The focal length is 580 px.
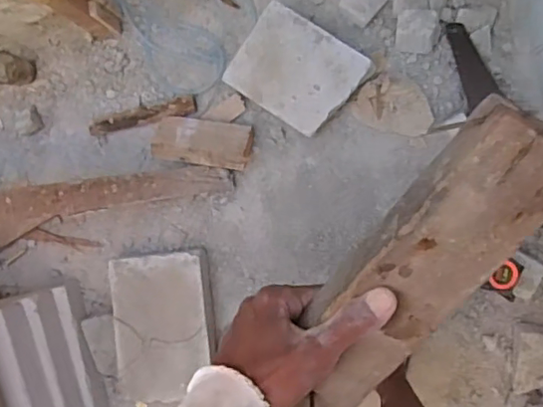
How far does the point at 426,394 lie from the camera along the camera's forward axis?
1.26 metres

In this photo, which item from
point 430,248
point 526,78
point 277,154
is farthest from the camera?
point 277,154

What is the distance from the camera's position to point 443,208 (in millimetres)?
366

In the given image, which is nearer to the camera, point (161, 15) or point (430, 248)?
point (430, 248)

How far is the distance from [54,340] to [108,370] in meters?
0.16

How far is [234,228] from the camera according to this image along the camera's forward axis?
129.2cm

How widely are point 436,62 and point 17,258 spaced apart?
1029 mm

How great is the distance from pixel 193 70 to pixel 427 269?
1.01m

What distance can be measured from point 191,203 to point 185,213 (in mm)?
26

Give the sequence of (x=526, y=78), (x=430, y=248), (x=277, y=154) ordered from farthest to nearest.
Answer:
(x=277, y=154) > (x=526, y=78) > (x=430, y=248)

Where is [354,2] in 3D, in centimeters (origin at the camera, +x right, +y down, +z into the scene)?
(17.3, -42.2, 120.1)

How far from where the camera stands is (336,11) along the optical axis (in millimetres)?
1249

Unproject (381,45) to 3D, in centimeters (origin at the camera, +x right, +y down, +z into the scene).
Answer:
(23.4, -34.0, 123.2)

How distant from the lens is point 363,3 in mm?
1197

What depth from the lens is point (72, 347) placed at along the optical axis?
1259mm

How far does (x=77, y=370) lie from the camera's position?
1263mm

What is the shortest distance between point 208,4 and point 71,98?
0.38 m

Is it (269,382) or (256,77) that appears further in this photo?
(256,77)

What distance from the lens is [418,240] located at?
379 mm

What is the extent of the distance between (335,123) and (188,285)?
46.4 cm

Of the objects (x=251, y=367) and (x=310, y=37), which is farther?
(x=310, y=37)

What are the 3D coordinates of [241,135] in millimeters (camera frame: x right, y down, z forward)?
(-63, -143, 1217)

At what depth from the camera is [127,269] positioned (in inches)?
49.11
